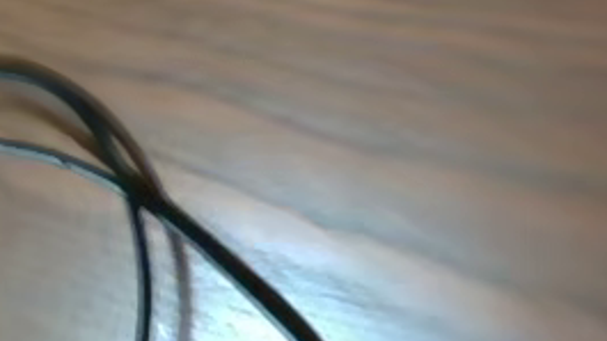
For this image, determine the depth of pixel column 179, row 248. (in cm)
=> 24.1 cm.
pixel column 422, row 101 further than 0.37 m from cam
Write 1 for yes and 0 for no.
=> 0
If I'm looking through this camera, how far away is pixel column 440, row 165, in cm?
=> 21.4 cm.
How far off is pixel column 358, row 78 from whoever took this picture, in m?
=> 0.215 m.
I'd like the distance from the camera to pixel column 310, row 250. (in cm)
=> 22.8 cm.
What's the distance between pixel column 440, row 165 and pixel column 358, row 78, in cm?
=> 3.2 cm.
